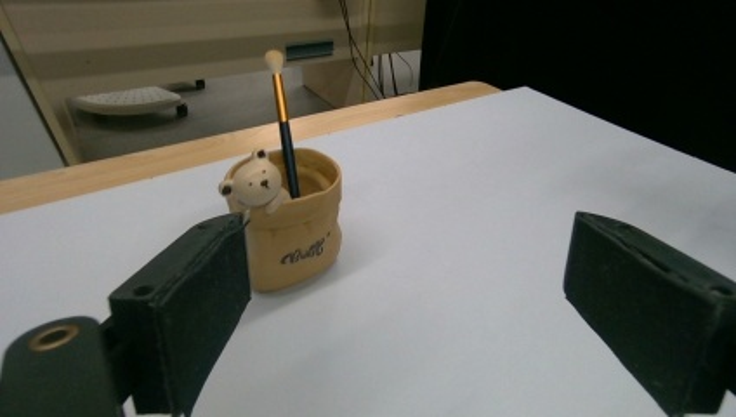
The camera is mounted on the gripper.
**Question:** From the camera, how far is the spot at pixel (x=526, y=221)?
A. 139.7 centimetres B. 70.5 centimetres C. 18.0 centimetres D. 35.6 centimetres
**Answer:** D. 35.6 centimetres

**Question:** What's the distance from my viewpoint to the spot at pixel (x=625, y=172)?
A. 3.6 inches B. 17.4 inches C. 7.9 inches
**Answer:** B. 17.4 inches

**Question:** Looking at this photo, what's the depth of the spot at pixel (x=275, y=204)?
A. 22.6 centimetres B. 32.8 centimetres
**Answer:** A. 22.6 centimetres

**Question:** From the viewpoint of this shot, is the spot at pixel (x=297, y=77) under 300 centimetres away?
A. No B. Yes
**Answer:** B. Yes

